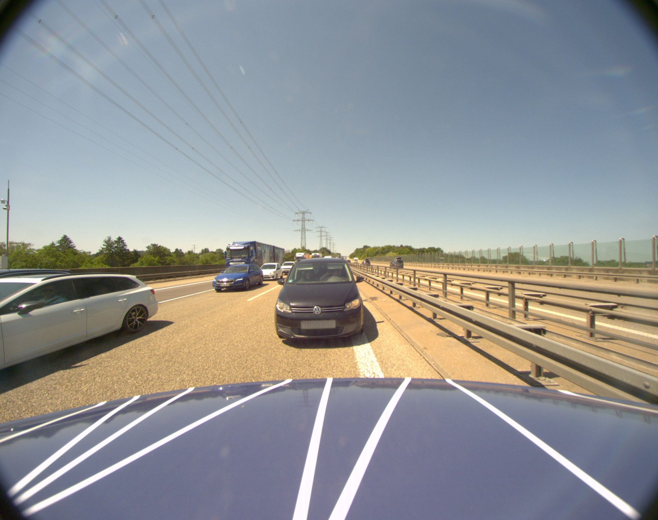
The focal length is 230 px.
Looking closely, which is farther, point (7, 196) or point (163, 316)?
point (7, 196)

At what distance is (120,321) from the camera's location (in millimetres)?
4902

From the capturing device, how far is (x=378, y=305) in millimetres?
7871

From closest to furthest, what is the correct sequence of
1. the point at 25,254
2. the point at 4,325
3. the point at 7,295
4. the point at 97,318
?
the point at 4,325
the point at 7,295
the point at 97,318
the point at 25,254

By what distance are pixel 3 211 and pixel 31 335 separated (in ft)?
48.4

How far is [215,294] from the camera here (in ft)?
40.2

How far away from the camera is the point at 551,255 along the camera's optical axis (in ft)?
82.2

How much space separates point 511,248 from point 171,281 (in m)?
40.6

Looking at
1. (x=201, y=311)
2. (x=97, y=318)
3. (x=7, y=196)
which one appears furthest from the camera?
(x=7, y=196)

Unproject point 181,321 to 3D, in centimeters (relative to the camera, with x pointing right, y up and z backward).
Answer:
(-444, -174, -690)

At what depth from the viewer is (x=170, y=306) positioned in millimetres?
9315

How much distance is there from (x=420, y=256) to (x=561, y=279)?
41137 millimetres

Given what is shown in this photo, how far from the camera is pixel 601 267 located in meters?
20.5

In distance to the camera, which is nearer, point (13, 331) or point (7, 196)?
point (13, 331)

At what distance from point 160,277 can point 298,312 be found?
74.2ft

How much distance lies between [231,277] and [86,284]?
7911 millimetres

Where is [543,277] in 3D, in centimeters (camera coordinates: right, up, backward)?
(2231, -153, -2418)

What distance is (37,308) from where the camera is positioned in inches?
153

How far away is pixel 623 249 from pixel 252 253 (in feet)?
107

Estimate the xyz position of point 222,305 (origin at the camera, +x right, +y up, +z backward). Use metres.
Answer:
(-4.34, -1.71, -9.30)

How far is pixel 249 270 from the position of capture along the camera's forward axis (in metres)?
13.9

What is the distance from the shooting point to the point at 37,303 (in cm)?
389
